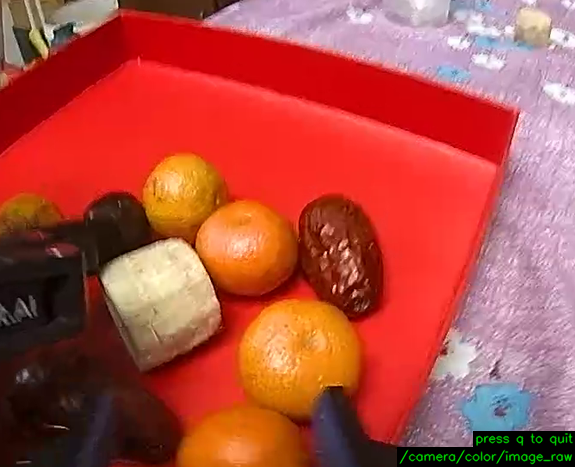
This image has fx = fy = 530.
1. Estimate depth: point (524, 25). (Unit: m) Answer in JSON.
{"result_m": 0.346}
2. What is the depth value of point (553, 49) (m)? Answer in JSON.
{"result_m": 0.348}
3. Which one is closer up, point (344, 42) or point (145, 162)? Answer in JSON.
{"result": "point (145, 162)"}
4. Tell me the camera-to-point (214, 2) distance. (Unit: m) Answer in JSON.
{"result_m": 1.447}
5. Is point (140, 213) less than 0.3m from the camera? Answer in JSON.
{"result": true}
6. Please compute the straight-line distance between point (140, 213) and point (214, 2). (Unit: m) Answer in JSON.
{"result_m": 1.437}
